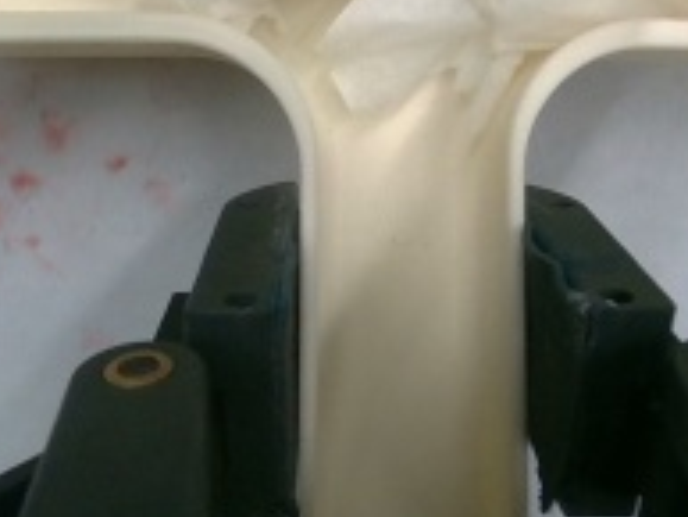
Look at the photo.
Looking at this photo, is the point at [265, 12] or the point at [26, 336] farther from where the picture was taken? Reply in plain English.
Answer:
Between the point at [265, 12] and the point at [26, 336], the object deeper in the scene is the point at [26, 336].
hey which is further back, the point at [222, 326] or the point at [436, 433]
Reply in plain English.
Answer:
Of the pair the point at [222, 326] and the point at [436, 433], the one farther out is the point at [436, 433].
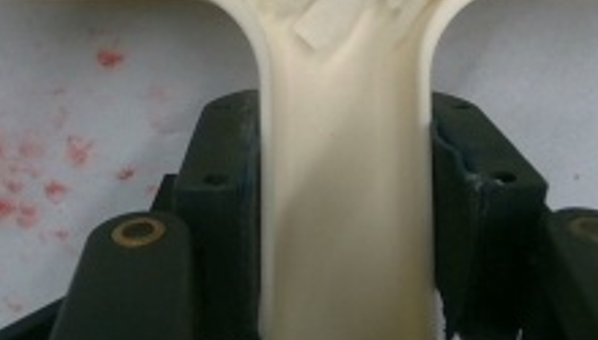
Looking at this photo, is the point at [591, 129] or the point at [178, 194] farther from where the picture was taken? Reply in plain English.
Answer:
Between the point at [591, 129] and the point at [178, 194], the object deeper in the scene is the point at [591, 129].
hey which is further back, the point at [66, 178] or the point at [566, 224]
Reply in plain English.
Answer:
Of the pair the point at [66, 178] and the point at [566, 224], the one farther out is the point at [66, 178].
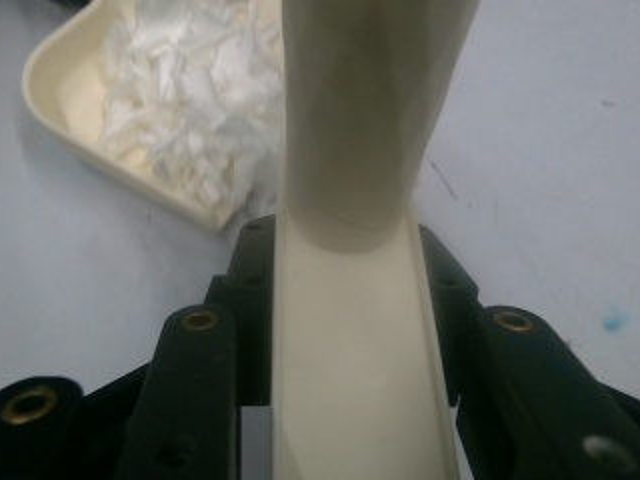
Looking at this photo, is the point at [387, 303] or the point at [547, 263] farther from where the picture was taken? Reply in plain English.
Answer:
Between the point at [387, 303] and the point at [547, 263], the object deeper in the scene is the point at [547, 263].
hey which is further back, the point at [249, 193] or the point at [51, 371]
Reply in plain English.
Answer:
Of the pair the point at [249, 193] and the point at [51, 371], the one farther out is the point at [249, 193].
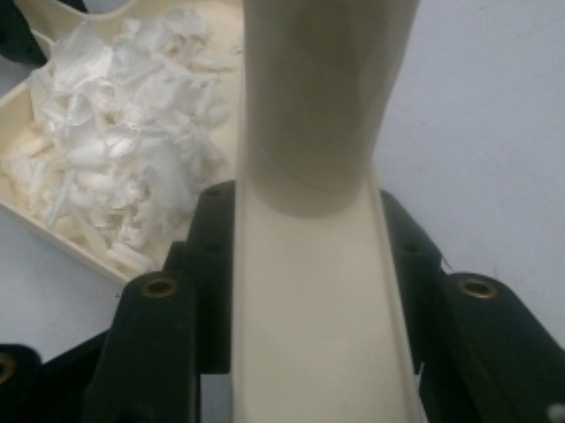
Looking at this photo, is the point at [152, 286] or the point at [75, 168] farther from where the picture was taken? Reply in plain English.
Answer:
Between the point at [152, 286] and the point at [75, 168], the object deeper in the scene is the point at [75, 168].
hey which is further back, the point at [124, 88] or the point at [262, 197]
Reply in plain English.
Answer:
Of the pair the point at [124, 88] and the point at [262, 197], the one farther out is the point at [124, 88].
